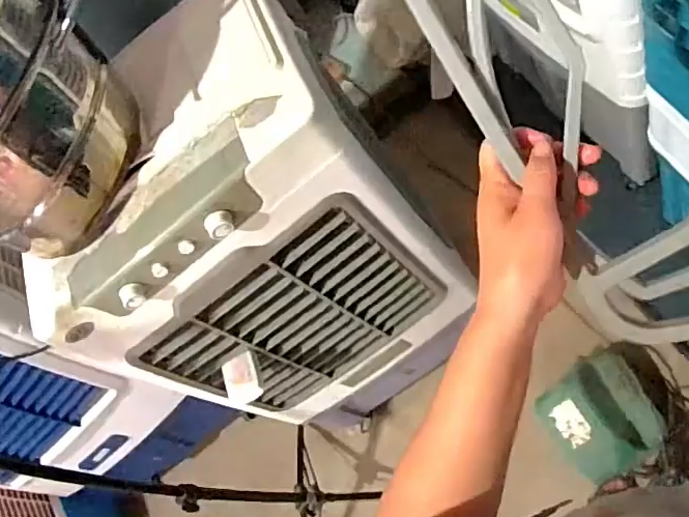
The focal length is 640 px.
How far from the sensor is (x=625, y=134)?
3.854 feet

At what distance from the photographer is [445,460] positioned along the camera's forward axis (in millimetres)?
388

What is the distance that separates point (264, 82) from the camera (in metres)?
0.699

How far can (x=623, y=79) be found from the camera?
0.908m

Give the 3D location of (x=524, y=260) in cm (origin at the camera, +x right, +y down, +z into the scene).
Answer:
(10.3, 0.2, 35.5)

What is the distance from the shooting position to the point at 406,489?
0.401 metres

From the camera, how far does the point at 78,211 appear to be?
2.324 ft

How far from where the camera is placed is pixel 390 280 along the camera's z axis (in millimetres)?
998

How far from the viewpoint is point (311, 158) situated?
71.6 centimetres

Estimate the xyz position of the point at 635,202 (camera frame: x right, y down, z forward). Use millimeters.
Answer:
(644, -123, 1312)

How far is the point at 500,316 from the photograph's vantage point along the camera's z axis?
14.25 inches

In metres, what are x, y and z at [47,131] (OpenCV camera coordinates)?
(-0.374, -0.133, 0.707)
